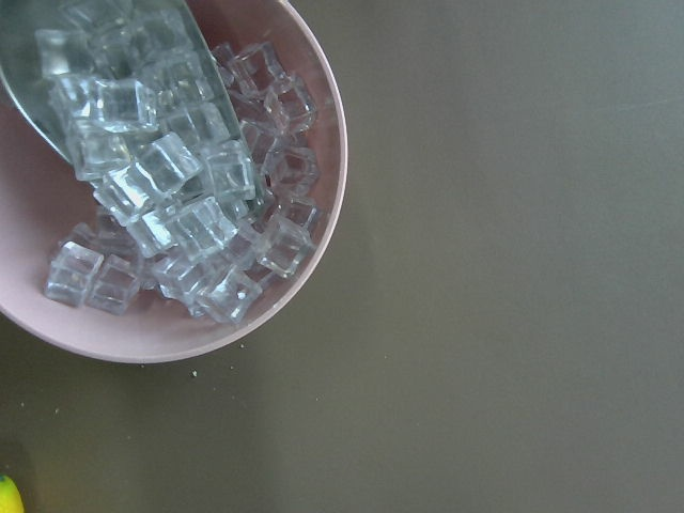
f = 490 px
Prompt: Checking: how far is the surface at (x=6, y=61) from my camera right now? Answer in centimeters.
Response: 22.4 centimeters

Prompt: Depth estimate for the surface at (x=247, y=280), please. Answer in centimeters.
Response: 25.6 centimeters

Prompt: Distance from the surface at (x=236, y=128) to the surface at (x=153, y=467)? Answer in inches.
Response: 9.5 inches

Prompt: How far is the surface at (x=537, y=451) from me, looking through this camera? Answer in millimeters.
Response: 333 millimeters

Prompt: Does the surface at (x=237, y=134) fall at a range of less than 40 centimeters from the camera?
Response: Yes

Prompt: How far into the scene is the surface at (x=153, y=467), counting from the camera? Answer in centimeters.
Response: 33.8 centimeters

